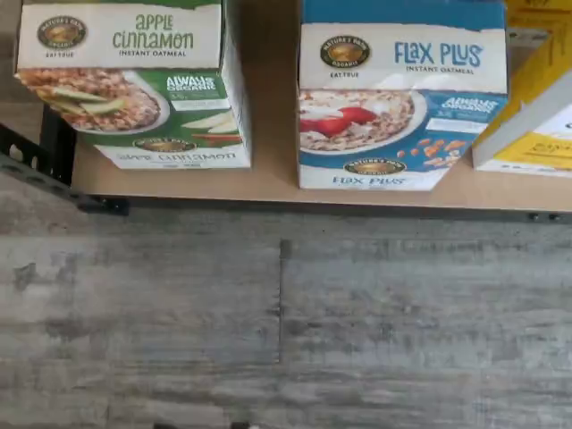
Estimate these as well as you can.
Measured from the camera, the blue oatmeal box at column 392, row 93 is 12.7 inches away.
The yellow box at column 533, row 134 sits 15.7 inches from the camera.
